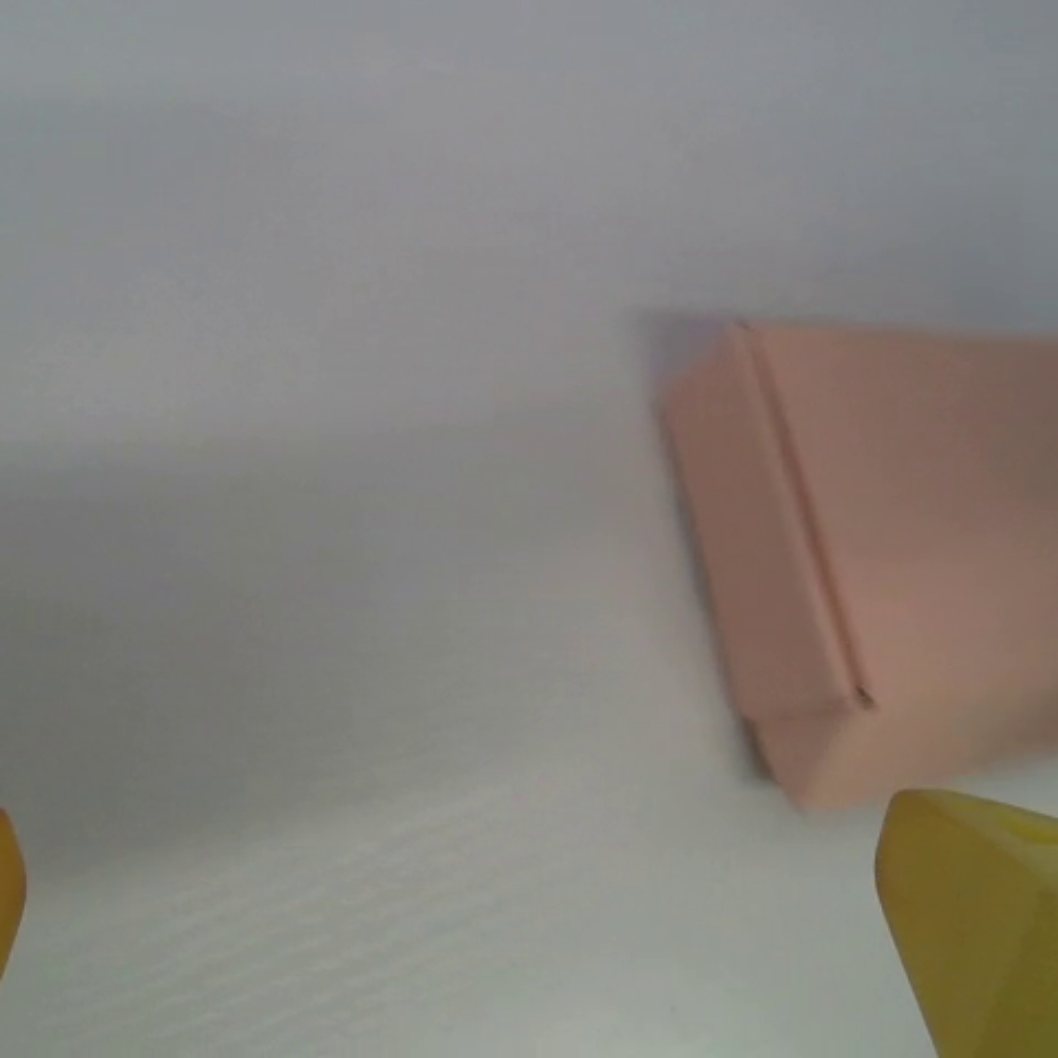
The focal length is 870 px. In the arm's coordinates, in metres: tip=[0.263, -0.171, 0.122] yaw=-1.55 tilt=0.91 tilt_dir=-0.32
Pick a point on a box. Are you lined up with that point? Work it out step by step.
Box: at (909, 585)
Spot straight below the gripper: (235, 860)
Offset right in the image ≈ 0.142 m
Offset up in the image ≈ 0.062 m
Image right, in the arm's axes = (cos(yaw), sin(yaw)) = (cos(-1.55), sin(-1.55)) = (0.021, -1.000)
Image up, in the arm's axes = (-sin(yaw), cos(yaw)) = (1.000, 0.021)
Move = offset right * image right + offset up * image up = 0.142 * (0.021, -1.000) + 0.062 * (1.000, 0.021) = (0.065, -0.141) m
Target = tip + move = (0.263, -0.171) + (0.065, -0.141) = (0.328, -0.312) m
Length of the move = sqrt(0.065^2 + (-0.141)^2) = 0.155 m
Lined up (within 0.02 m)? 0.155 >= 0.02, so no
